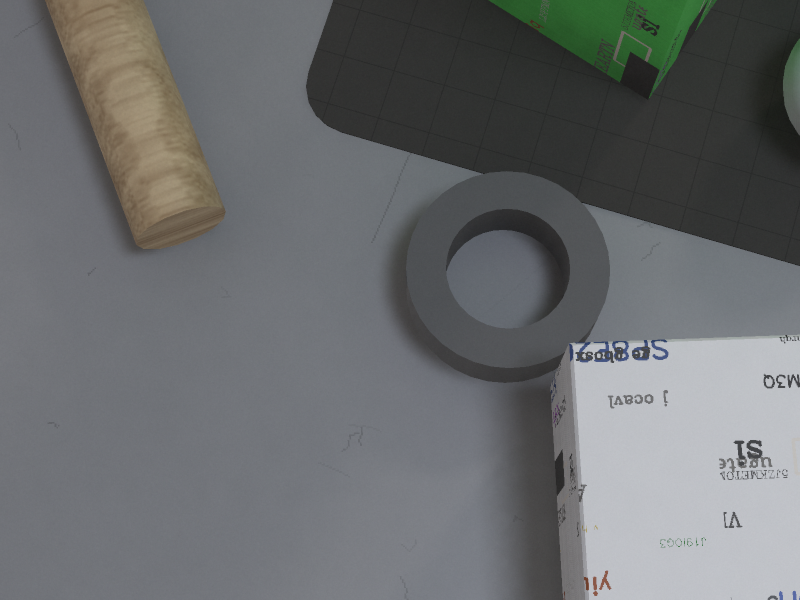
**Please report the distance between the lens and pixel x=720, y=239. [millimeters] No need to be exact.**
Roughly 437 millimetres.

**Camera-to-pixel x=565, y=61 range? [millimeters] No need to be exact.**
Roughly 450 millimetres.

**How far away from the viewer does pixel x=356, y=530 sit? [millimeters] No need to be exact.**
Roughly 419 millimetres.

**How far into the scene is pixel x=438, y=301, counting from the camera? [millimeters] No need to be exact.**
Roughly 414 millimetres.

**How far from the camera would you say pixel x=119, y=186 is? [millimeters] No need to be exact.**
Roughly 422 millimetres.

